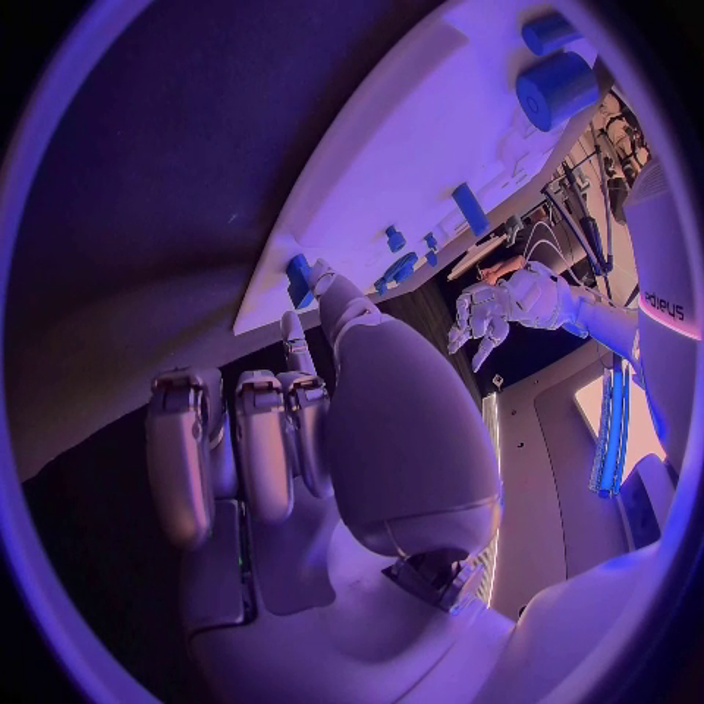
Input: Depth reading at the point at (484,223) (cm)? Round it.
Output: Approx. 12 centimeters.
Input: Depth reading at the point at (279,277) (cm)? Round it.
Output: Approx. 14 centimeters.
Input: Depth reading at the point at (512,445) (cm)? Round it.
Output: Approx. 165 centimeters.
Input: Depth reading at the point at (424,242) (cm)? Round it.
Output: Approx. 26 centimeters.
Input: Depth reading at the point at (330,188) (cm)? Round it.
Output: Approx. 8 centimeters.
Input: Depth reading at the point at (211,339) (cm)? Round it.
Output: Approx. 15 centimeters.
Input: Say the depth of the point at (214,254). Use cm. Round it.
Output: Approx. 8 centimeters.
